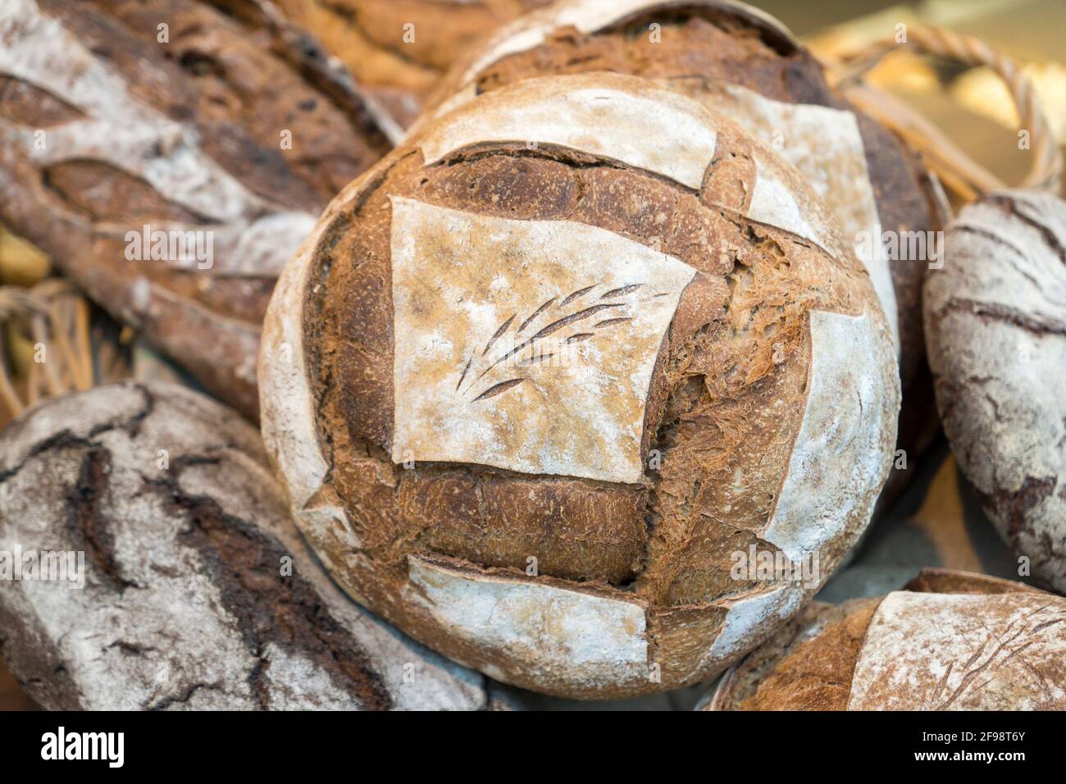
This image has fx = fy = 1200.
Prompt: Looking at the round bread loaf near [580, 385], how wide is it? Measure in cm. Answer in JSON.
Response: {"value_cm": 25.0}

Prompt: Which is nearest the camera out of the round bread loaf near [580, 385] and the woven basket handle near [973, 56]? Answer in JSON.
Response: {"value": "round bread loaf"}

